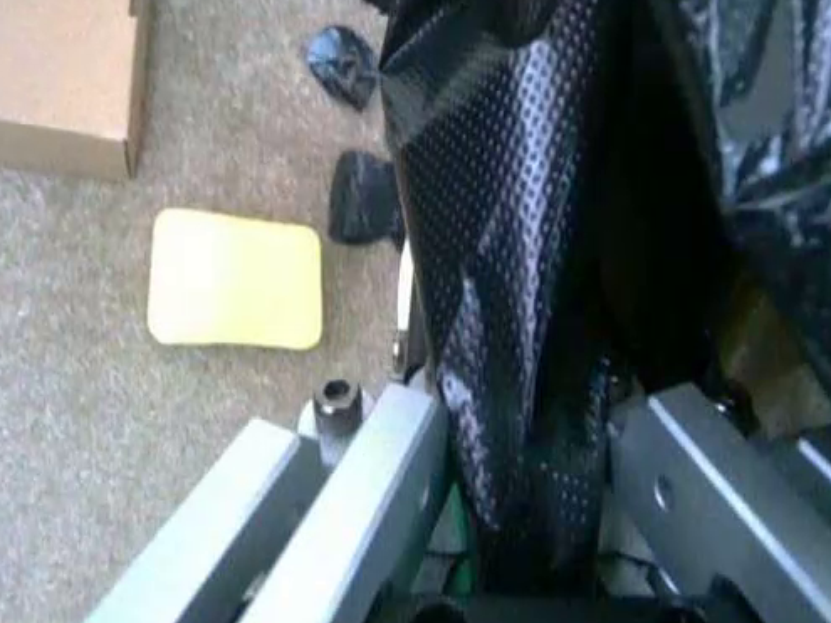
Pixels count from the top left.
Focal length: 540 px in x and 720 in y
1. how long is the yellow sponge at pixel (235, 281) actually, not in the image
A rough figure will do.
~11 cm
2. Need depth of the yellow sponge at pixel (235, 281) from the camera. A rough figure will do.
~37 cm
